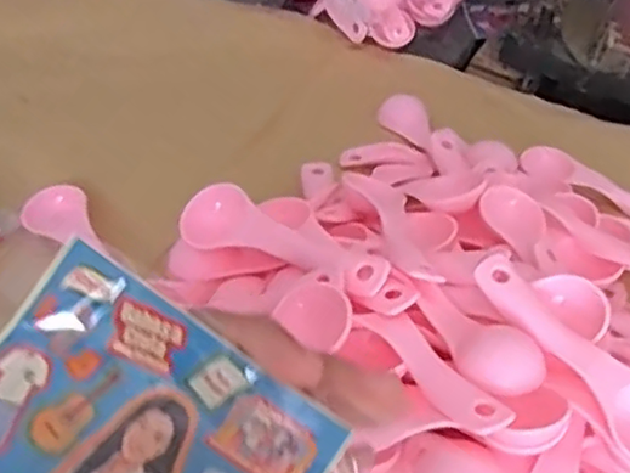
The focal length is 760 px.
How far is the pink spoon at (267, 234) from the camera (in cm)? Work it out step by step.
Edges: (185, 205), (389, 269)
Physical size across the line of sight ≈ 10.0 cm
Size in the image = √((389 − 185)² + (269 − 205)²) = 214 px
Depth = focal length × physical size / size in the image = 760 × 10.0 / 214 = 35.5 cm
